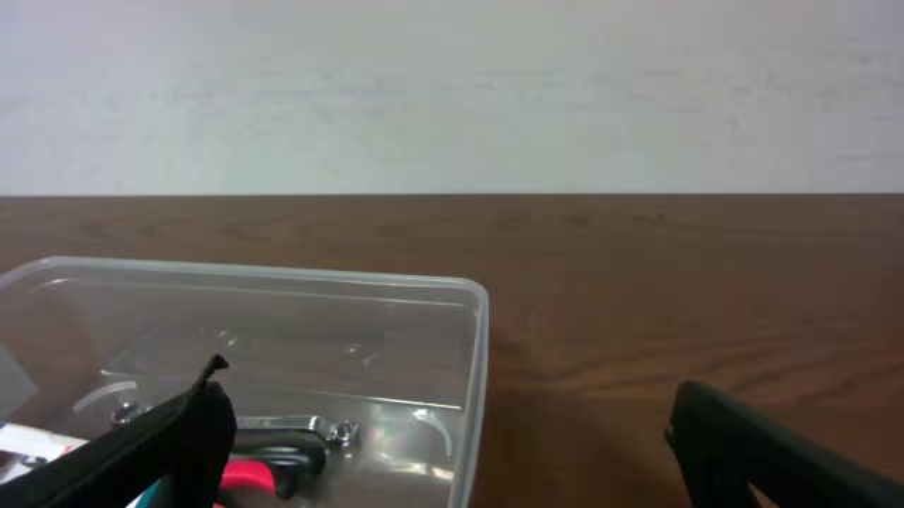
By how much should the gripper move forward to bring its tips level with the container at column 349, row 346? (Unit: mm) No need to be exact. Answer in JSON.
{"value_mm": 178}
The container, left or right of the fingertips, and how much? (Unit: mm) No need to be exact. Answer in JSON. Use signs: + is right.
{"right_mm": -66}
